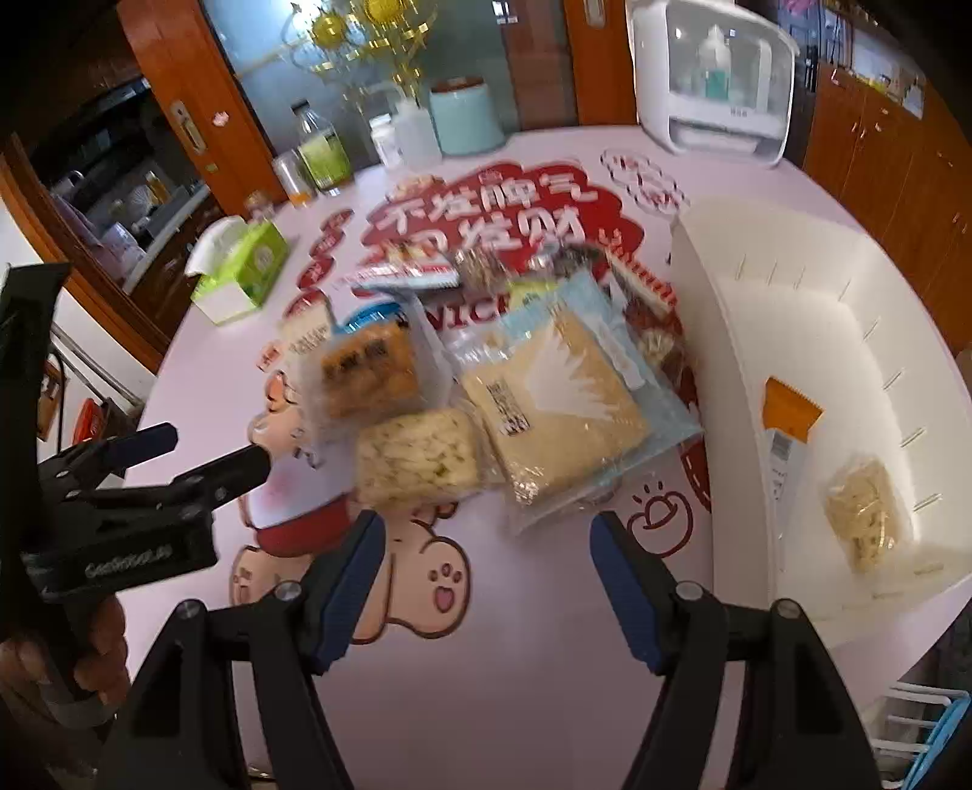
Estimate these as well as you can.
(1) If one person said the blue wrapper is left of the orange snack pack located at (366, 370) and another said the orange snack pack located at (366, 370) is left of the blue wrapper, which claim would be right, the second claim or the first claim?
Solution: the second claim
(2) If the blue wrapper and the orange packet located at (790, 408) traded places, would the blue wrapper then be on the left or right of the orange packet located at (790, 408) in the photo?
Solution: right
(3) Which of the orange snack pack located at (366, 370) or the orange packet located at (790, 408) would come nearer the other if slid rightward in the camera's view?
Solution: the orange snack pack
